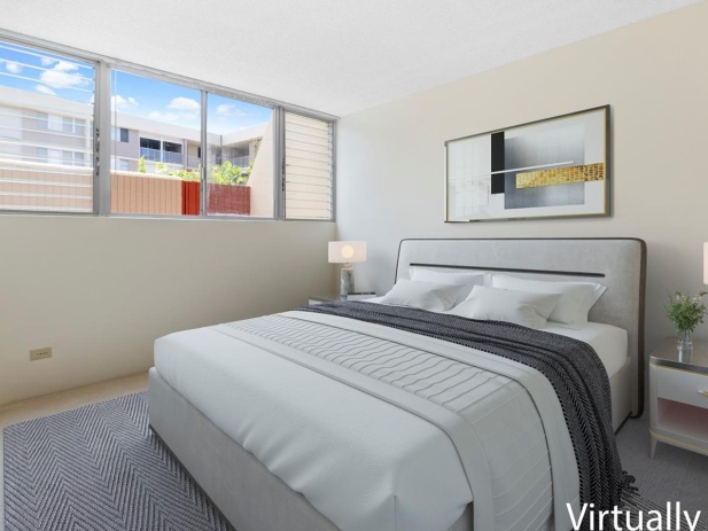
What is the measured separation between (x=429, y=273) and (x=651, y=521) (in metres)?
2.17

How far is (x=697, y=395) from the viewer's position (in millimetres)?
2013

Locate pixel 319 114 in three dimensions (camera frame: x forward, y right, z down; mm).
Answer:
(4959, -399, -1817)

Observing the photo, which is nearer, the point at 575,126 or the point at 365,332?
the point at 365,332

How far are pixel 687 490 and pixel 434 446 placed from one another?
1.62m

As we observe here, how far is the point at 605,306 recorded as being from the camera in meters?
2.71

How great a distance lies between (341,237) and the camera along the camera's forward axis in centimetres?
517

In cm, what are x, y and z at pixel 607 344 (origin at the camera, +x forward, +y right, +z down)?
(234, 146, 45)

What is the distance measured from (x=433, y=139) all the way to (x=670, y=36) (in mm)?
1973

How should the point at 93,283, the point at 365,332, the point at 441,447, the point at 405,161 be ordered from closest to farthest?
the point at 441,447 < the point at 365,332 < the point at 93,283 < the point at 405,161

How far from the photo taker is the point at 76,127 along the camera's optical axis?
11.4 ft

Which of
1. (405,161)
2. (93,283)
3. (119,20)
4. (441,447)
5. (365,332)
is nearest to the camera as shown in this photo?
(441,447)

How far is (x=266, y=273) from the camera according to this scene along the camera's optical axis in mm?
4577

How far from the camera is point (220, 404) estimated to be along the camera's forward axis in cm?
183

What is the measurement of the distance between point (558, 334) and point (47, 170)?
385 centimetres

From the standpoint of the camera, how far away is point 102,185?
11.7 ft

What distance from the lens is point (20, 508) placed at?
2.04 meters

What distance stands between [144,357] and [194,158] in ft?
6.16

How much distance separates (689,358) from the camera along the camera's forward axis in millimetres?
2112

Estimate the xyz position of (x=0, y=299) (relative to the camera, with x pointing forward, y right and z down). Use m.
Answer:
(3.15, -2.50, 0.23)

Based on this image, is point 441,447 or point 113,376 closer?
point 441,447

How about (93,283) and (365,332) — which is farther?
(93,283)

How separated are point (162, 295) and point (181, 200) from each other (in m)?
0.91
